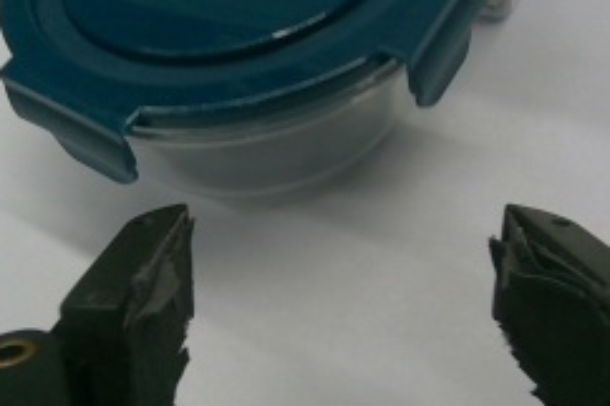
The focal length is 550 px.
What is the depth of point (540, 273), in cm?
8.5
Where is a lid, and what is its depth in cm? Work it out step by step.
Pixel: (187, 16)
Edges: (11, 46), (465, 46)
Apparent size = 465 - 11 = 454 px
Physical size ~ 13.7 cm
Depth = focal length * physical size / apparent size = 550 * 13.7 / 454 = 16.6 cm
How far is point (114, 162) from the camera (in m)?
0.158
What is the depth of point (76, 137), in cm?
16.0
